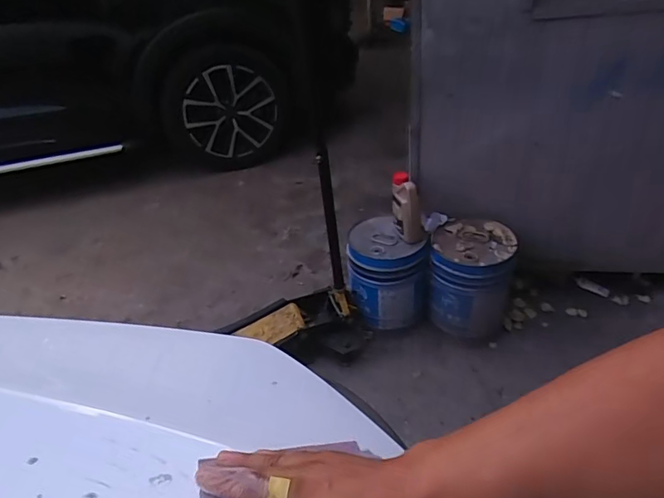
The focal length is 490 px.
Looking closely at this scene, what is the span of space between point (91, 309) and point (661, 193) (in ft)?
6.919

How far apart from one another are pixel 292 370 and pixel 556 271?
1.594 meters

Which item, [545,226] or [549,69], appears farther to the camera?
[545,226]

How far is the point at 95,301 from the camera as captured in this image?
6.540 ft

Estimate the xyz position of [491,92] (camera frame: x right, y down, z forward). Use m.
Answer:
(0.478, -0.467, 1.448)

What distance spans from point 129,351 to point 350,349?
1.134 metres

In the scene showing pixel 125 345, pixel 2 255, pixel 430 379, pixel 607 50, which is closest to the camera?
pixel 125 345

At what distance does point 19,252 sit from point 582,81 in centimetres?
251.0

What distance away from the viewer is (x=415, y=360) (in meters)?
1.608

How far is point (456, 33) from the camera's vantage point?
1.365m

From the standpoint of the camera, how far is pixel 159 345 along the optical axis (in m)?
0.538

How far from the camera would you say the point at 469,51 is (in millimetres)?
1377

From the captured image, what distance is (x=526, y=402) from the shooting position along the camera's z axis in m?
0.320

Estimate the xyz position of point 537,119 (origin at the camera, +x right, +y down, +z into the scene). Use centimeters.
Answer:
(62.2, -39.0, 146.5)

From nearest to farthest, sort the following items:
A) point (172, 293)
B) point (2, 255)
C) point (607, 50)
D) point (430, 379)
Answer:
point (607, 50) → point (430, 379) → point (172, 293) → point (2, 255)

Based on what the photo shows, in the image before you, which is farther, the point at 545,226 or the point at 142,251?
the point at 142,251

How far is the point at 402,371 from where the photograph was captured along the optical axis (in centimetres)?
158.6

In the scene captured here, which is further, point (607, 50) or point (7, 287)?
point (7, 287)

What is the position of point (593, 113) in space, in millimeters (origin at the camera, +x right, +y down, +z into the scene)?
(782, -406, 1449)

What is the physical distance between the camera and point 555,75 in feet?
4.547

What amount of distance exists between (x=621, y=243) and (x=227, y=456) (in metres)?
1.745

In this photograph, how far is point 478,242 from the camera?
1582 millimetres

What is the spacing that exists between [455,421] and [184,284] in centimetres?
134.3
